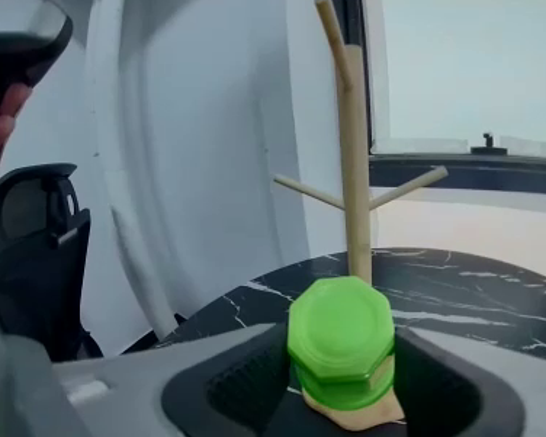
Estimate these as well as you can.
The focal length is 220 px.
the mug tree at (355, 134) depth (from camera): 144 mm
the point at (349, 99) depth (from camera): 136 mm
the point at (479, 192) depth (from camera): 484 mm
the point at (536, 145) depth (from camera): 333 mm
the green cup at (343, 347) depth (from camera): 88 mm
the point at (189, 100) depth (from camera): 681 mm
